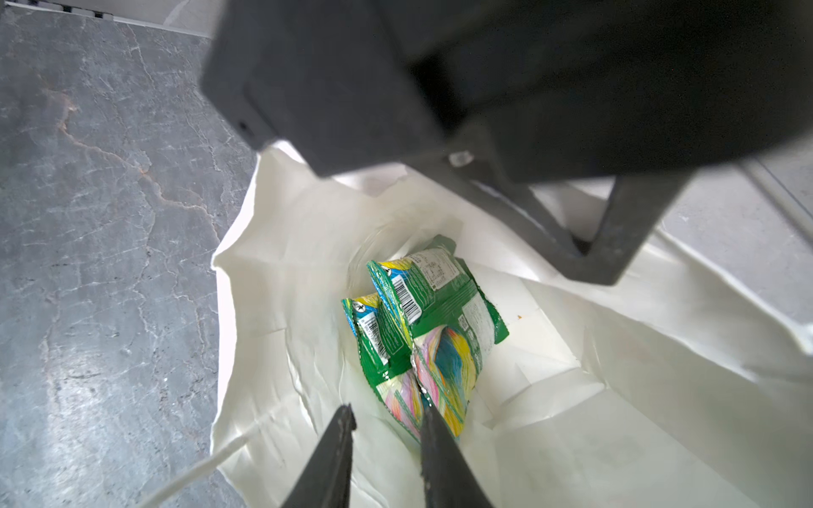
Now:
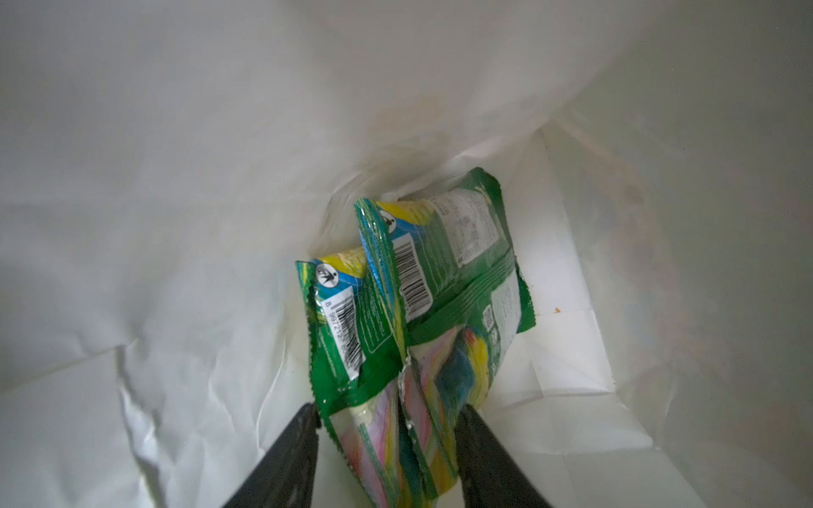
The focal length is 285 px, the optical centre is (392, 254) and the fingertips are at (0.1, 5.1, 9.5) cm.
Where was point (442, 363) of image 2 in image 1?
[436, 348]
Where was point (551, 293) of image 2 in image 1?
[511, 306]
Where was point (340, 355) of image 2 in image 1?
[375, 350]
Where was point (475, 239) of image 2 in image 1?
[442, 274]
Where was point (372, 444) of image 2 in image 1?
[405, 402]
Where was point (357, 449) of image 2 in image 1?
[396, 406]
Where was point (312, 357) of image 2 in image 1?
[360, 354]
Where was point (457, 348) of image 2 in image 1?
[443, 339]
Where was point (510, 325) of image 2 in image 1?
[485, 330]
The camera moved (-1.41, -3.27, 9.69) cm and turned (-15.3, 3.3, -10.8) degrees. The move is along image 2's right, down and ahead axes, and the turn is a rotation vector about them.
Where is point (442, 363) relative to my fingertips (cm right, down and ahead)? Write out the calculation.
Same point in image 1: (436, 348)
Lens distortion: small
With the camera's turn undone = (436, 348) rotated by (15.3, -3.3, 10.8) degrees = (407, 273)
Shift in y = 273 - 363 = -90 px
Pixels from centre = 273 - 254 = 19 px
Depth = (focal length * move down - pixels from centre * move ahead) / shift = (285 * (-3.27) - 19 * 9.69) / (-90) = (-931.95 - 184.11) / (-90) = -1116.06 / (-90) = 12.4 cm
Right of the camera ~ 2.2 cm
Down from the camera ~ 4.4 cm
Offset = (right, down, depth) - fingertips = (2.2, 4.4, 12.4) - (0.1, 5.1, 9.5) = (2.1, -0.7, 2.9) cm
Is that point where the fingertips would close? no
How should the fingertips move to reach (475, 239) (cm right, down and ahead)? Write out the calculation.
Same point in image 1: (442, 274)
Lens distortion: small
With the camera's turn undone = (442, 274) rotated by (15.3, -3.3, 10.8) degrees = (428, 205)
Shift in x = 428 - 475 = -47 px
Pixels from centre = 428 - 392 = 36 px
Depth = (focal length * move right - pixels from centre * move ahead) / shift = (285 * (-1.41) - 36 * 9.69) / (-47) = (-401.85 - 348.84) / (-47) = -750.69 / (-47) = 16.0 cm
Right of the camera = (x - centre x) * depth / focal length = (475 - 392) * 16.0 / 285 = 4.7 cm
Down from the camera = (y - centre y) * depth / focal length = (239 - 254) * 16.0 / 285 = -0.8 cm
Offset = (right, down, depth) - fingertips = (4.7, -0.8, 16.0) - (0.1, 5.1, 9.5) = (4.6, -5.9, 6.5) cm
Is that point where the fingertips would close? no
